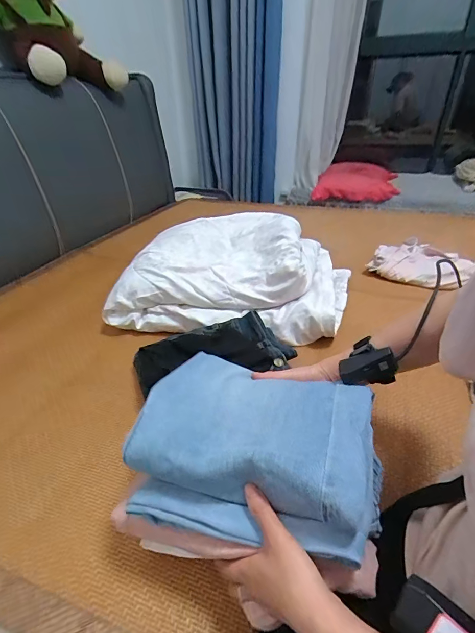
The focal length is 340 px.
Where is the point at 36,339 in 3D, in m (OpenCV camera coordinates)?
(-0.463, 0.058, 0.788)

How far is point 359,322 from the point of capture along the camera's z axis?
103.7cm

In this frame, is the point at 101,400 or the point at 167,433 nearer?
the point at 167,433

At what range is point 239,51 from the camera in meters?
1.771

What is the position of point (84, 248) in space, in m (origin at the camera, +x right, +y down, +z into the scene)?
(-0.525, -0.224, 1.203)

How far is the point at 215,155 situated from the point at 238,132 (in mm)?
191

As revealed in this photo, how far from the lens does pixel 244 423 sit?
372 mm

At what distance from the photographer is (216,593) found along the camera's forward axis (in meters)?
0.358

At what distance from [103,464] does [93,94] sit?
126.8cm

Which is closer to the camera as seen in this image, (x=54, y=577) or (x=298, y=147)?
(x=54, y=577)

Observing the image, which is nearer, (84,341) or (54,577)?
(54,577)

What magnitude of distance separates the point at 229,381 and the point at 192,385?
4.9cm

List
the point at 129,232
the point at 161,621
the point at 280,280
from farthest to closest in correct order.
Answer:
1. the point at 129,232
2. the point at 280,280
3. the point at 161,621

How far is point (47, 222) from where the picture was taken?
4.690 ft

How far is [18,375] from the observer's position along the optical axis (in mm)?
667

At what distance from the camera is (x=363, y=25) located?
213.1 centimetres

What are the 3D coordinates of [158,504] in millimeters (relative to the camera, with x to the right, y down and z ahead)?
(-81, 192, 328)

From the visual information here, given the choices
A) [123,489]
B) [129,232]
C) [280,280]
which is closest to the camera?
[123,489]

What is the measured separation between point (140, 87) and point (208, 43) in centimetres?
54.8

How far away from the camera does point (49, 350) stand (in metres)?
0.746

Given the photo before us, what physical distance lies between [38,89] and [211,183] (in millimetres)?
1274

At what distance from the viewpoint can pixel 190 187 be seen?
224.2 cm

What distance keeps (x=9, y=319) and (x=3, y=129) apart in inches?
27.18
